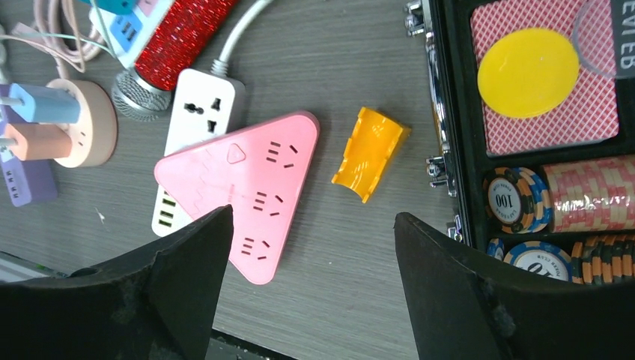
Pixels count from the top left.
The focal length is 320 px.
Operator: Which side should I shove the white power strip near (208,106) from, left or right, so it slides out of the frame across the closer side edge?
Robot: right
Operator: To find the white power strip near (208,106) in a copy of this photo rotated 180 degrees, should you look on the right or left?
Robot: right
